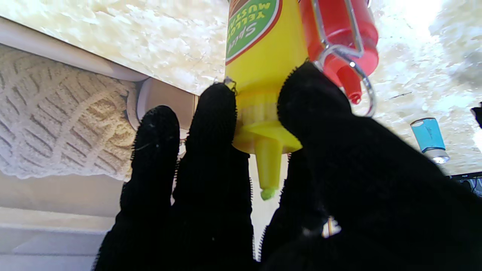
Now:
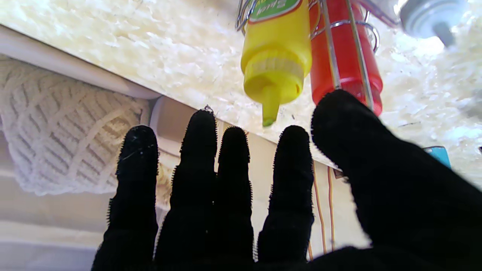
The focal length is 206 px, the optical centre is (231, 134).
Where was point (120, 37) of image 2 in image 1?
[98, 12]
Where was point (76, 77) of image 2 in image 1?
[55, 59]
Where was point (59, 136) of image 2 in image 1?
[40, 118]
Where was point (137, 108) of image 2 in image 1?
[123, 90]
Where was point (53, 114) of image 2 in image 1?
[32, 96]
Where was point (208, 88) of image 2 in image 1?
[196, 66]
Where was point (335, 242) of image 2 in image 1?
hidden
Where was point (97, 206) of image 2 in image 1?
[85, 188]
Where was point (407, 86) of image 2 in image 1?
[398, 53]
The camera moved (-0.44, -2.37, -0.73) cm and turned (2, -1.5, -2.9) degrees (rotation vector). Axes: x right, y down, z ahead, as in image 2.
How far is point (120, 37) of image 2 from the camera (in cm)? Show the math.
Match in image 1: (98, 12)
Lens distortion: small
Without the rotation = (98, 12) rotated by (-2, 1.5, 2.9) degrees = (114, 17)
Shift in y = 17 - 37 = -20 px
Pixels from centre = 17 - 134 = -117 px
Depth = (focal length × move down - pixels from centre × move ahead) / shift = (206 × (-2.37) - (-117) × (-0.73)) / (-20) = (-488.22 - 85.41) / (-20) = -573.63 / (-20) = 28.7 cm
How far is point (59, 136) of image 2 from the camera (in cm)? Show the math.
Match in image 1: (40, 118)
Lens distortion: small
Without the rotation = (40, 118) rotated by (-2, 1.5, 2.9) degrees = (51, 116)
Shift in y = 116 - 136 = -20 px
Pixels from centre = 116 - 134 = -18 px
Depth = (focal length × move down - pixels from centre × move ahead) / shift = (206 × (-2.37) - (-18) × (-0.73)) / (-20) = (-488.22 - 13.14) / (-20) = -501.36 / (-20) = 25.1 cm
